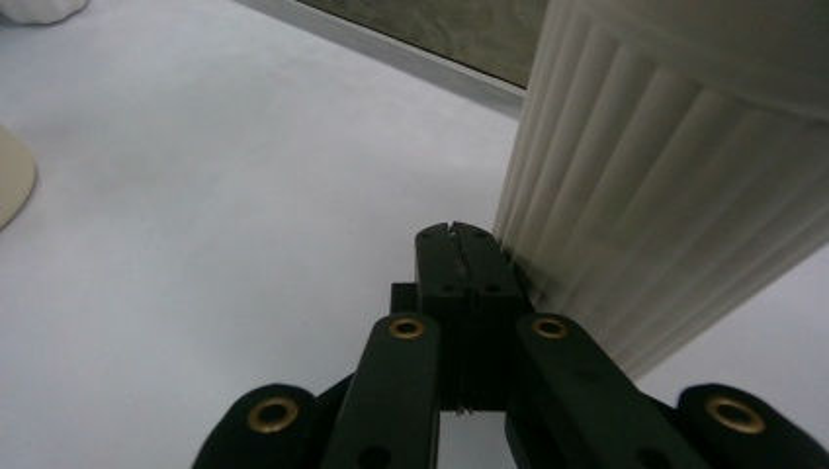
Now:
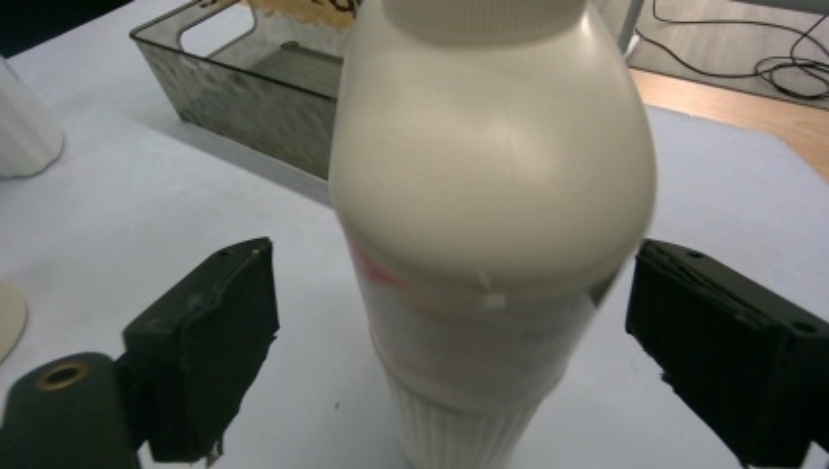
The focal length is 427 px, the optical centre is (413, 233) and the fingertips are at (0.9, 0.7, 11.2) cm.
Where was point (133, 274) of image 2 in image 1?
[177, 140]
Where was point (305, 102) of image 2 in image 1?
out of view
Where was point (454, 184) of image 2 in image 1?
out of view
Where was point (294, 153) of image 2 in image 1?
[387, 21]
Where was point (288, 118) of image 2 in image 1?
out of view
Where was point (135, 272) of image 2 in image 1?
[180, 138]
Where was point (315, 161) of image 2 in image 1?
[415, 30]
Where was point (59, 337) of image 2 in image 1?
[78, 205]
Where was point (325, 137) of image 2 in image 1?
out of view
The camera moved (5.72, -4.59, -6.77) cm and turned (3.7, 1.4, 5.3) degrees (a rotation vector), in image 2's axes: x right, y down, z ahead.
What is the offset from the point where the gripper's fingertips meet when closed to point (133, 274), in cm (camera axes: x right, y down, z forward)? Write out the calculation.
Match in image 1: (177, 140)
Lens distortion: small
Without the rotation = (177, 140) rotated by (-3.7, -1.4, -5.3) degrees = (159, 190)
Disparity in y = 190 - 274 = -84 px
Pixels from centre = 190 - 233 = -43 px
Depth = (focal length * move down - pixels from centre * move ahead) / disparity = (427 * (-4.59) - (-43) * (-6.77)) / (-84) = (-1959.93 - 291.11) / (-84) = -2251.04 / (-84) = 26.8 cm
Right of the camera ≈ -17.8 cm
Down from the camera ≈ 2.6 cm
Offset = (right, down, depth) - fingertips = (-17.8, 2.6, 26.8) - (0.9, 0.7, 11.2) = (-18.7, 1.9, 15.6) cm
Would the fingertips close on that exact spot? no
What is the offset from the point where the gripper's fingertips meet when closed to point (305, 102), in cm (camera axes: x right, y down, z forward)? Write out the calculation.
Match in image 1: out of view, so can't triangulate
Depth by eye ≈ 25.6 cm
Right of the camera = (x - centre x) * depth / focal length = (305 - 413) * 25.6 / 427 = -6.5 cm
Down from the camera = (y - centre y) * depth / focal length = (102 - 233) * 25.6 / 427 = -7.9 cm
Offset = (right, down, depth) - fingertips = (-6.5, -7.9, 25.6) - (0.9, 0.7, 11.2) = (-7.4, -8.6, 14.4) cm
Would the fingertips close on that exact spot? no
